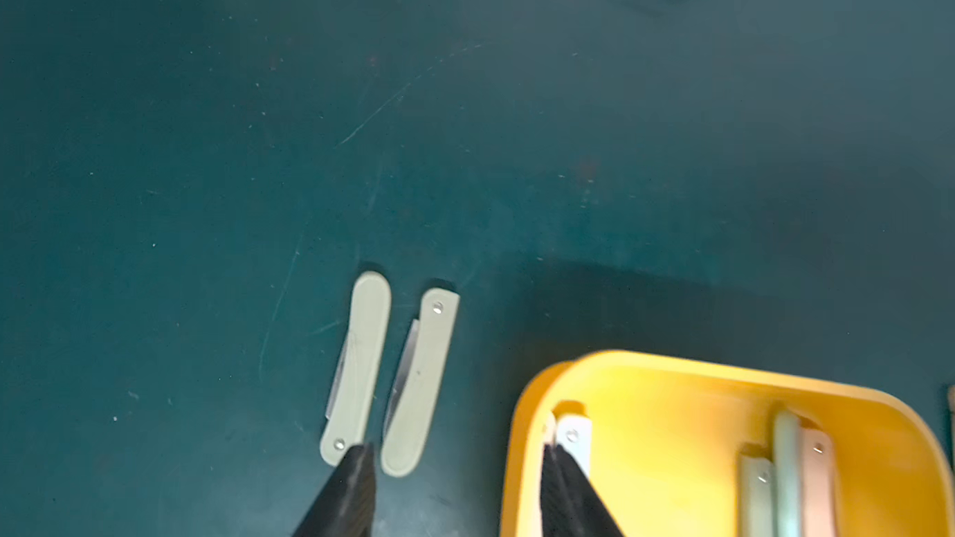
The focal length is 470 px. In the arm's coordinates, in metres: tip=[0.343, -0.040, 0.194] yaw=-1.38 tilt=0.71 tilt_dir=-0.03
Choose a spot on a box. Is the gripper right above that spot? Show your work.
Box: pixel (666, 437)
Going straight down, the gripper lands at: (404, 382)
Offset right in the image ≈ 0.162 m
Offset up in the image ≈ -0.034 m
Image right, in the arm's axes = (cos(yaw), sin(yaw)) = (cos(-1.38), sin(-1.38)) = (0.190, -0.982)
Image up, in the arm's axes = (-sin(yaw), cos(yaw)) = (0.982, 0.190)
Move = offset right × image right + offset up × image up = 0.162 × (0.190, -0.982) + (-0.034) × (0.982, 0.190) = (-0.003, -0.166) m
New position = tip + move = (0.343, -0.040) + (-0.003, -0.166) = (0.340, -0.206) m
Distance to move = √((-0.003)² + (-0.166)²) = 0.166 m
Lined up (within 0.02 m)? 0.166 ≥ 0.02, so no
